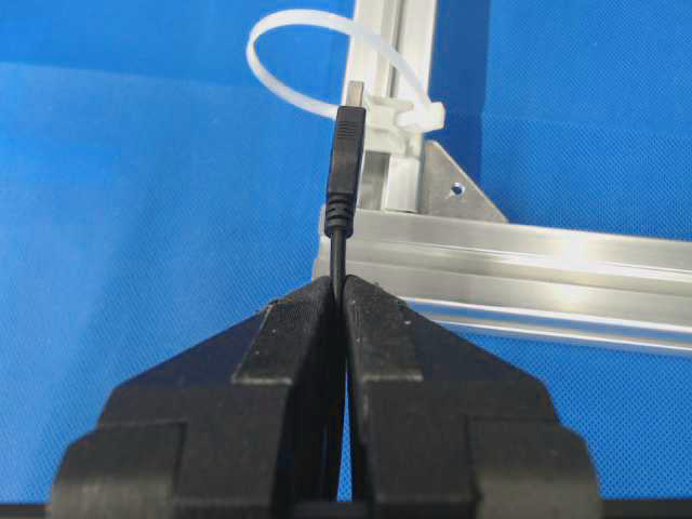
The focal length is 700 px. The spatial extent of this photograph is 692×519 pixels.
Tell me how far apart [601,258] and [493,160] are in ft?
0.206

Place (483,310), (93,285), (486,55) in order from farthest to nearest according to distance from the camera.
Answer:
1. (486,55)
2. (93,285)
3. (483,310)

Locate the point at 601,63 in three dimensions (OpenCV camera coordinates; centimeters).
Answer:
(10.2, -8.1, 27.6)

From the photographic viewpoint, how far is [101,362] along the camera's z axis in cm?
23.7

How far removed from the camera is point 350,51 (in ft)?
0.837

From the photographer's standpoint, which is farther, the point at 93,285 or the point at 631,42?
the point at 631,42

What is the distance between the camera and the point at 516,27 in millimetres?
284

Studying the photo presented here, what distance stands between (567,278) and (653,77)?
0.355 ft

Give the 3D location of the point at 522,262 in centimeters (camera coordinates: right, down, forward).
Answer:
(5.7, -0.2, 21.9)

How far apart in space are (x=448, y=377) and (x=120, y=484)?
0.133ft

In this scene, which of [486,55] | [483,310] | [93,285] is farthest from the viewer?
[486,55]

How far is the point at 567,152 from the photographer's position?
10.31 inches

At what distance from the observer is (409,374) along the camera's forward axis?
8.8 cm

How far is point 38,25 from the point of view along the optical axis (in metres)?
0.291

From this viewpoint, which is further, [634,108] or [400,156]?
[634,108]

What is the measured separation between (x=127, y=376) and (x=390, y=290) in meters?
0.094

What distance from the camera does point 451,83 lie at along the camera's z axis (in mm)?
275

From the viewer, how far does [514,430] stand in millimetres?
71

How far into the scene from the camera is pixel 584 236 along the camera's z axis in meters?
0.219

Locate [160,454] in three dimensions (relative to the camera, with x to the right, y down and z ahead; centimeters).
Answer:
(-1.7, 1.8, 6.7)

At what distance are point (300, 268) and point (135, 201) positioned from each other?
67 mm

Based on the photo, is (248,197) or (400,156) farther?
(248,197)

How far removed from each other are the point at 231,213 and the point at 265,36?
0.265 feet
